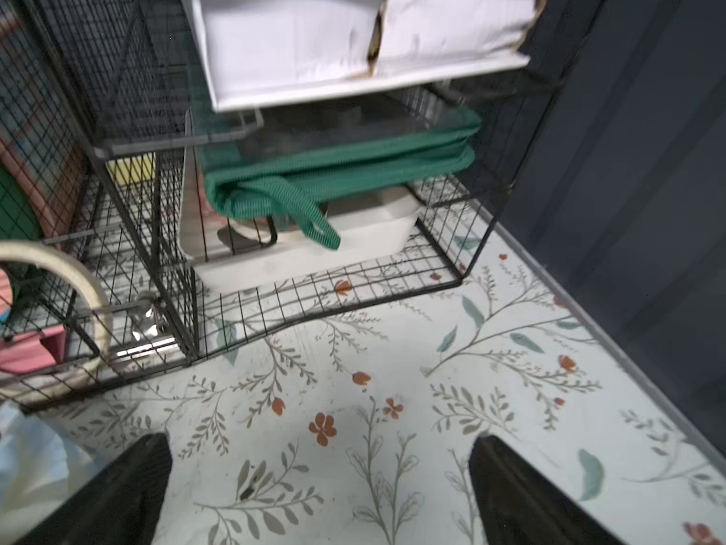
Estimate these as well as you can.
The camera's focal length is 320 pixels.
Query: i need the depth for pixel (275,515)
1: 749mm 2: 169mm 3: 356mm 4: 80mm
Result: 2: 169mm
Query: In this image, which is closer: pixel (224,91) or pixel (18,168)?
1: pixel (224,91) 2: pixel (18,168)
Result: 1: pixel (224,91)
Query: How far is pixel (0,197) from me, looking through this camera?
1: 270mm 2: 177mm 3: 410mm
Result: 2: 177mm
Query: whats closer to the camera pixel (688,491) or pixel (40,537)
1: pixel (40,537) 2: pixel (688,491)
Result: 1: pixel (40,537)
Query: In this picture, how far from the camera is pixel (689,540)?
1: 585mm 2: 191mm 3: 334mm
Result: 2: 191mm
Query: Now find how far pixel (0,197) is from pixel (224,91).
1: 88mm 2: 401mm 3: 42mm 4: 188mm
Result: 4: 188mm
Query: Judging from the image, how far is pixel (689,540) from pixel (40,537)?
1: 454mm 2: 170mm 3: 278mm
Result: 3: 278mm
